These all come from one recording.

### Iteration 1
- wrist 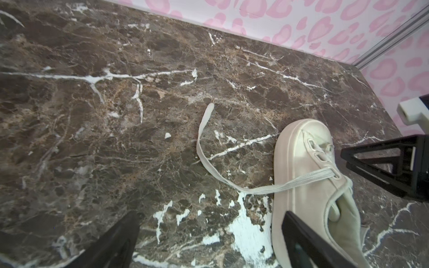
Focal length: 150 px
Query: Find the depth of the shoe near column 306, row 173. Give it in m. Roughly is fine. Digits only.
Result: 0.21
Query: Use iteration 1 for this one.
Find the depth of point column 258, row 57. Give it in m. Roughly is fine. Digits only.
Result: 0.41
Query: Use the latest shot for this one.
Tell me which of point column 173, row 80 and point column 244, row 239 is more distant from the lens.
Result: point column 173, row 80

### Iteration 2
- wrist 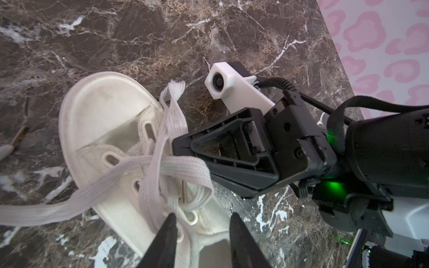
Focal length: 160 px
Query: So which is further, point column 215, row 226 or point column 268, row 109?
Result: point column 268, row 109
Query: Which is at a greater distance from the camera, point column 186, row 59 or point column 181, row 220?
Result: point column 186, row 59
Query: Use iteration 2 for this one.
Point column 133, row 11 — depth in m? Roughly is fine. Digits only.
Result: 0.19
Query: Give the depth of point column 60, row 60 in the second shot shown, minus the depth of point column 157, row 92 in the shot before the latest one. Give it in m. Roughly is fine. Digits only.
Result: -0.11
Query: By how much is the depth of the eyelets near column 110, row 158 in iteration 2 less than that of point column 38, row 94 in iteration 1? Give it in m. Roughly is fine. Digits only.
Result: 0.08
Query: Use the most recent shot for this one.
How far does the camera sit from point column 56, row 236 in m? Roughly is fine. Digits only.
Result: 0.14
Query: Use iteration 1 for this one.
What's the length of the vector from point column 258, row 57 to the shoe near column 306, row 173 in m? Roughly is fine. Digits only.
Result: 0.31
